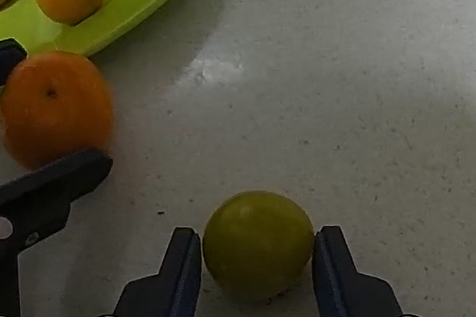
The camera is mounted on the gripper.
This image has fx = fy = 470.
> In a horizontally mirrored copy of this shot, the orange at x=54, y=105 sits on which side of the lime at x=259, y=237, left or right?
right
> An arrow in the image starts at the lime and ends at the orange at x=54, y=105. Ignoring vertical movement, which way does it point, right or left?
left
